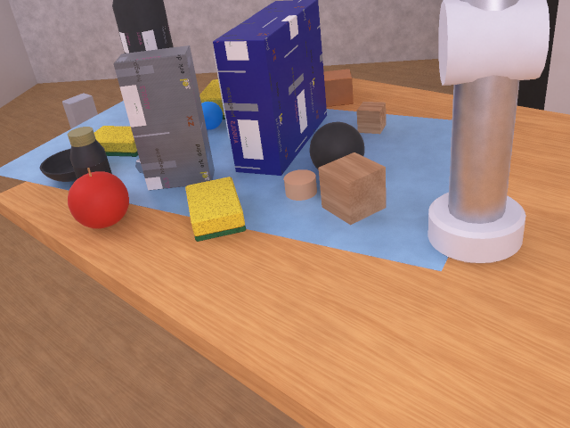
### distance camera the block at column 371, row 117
It's about 78.2 centimetres away.

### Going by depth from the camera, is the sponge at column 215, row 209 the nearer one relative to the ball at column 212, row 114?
yes

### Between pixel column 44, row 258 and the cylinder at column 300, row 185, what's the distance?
Best guess: 181.2 centimetres.

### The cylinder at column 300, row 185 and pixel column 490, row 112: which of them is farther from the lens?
The farther one is the cylinder at column 300, row 185.

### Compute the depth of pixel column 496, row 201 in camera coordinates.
The camera is 51.1 centimetres from pixel column 496, row 201.

